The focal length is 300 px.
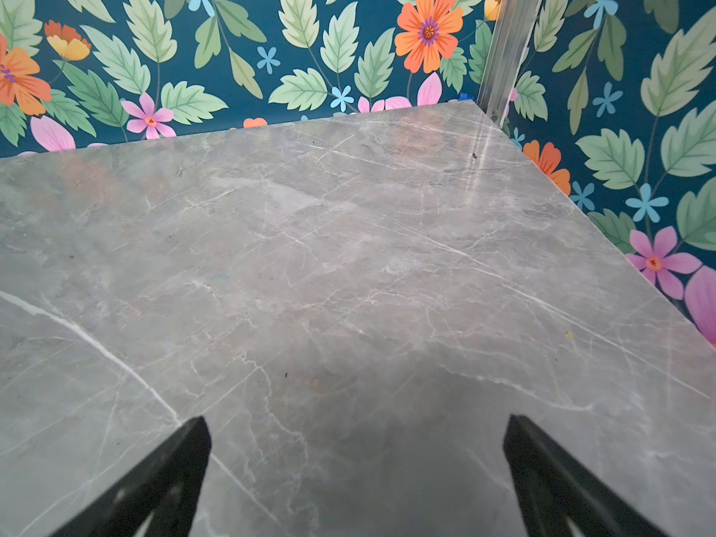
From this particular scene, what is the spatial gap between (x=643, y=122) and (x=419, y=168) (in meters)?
0.197

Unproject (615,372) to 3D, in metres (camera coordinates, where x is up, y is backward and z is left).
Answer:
(-0.057, -0.180, -0.151)

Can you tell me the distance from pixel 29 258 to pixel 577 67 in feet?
1.806

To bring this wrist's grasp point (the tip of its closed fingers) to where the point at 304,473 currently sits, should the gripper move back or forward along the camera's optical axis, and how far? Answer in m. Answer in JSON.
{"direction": "forward", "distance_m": 0.059}

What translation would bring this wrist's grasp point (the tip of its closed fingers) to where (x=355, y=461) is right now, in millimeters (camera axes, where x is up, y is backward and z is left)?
(-44, -61, 0)

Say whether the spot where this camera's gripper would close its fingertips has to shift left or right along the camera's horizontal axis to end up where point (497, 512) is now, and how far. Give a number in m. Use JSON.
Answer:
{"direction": "right", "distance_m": 0.039}

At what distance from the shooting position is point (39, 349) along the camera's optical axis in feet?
0.660

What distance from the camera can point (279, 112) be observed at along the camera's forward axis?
41.1 cm

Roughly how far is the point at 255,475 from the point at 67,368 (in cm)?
14.3

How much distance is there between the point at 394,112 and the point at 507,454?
368mm

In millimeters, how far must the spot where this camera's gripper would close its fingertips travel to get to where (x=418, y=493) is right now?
81

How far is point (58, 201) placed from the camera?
0.300 meters

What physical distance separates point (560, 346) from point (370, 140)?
10.68 inches

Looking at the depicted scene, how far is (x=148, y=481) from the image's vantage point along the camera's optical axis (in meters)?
0.071

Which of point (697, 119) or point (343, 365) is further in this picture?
point (697, 119)

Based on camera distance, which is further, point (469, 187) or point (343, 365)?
point (469, 187)

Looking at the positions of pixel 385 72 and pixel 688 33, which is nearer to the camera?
pixel 688 33

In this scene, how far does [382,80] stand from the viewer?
1.333ft

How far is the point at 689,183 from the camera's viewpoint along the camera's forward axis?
23.8cm

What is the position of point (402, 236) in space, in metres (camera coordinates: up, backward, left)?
(0.026, -0.254, -0.039)

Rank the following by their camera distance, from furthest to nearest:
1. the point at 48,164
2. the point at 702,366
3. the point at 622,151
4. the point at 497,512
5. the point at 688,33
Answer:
the point at 48,164
the point at 622,151
the point at 688,33
the point at 702,366
the point at 497,512

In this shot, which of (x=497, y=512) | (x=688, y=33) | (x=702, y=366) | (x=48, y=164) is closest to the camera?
(x=497, y=512)

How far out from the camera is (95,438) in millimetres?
167

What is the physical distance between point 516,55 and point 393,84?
0.160 meters

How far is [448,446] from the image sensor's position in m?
0.160

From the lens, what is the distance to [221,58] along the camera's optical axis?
358 mm

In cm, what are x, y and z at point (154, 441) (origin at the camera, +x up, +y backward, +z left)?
(-8.7, -16.6, 11.0)
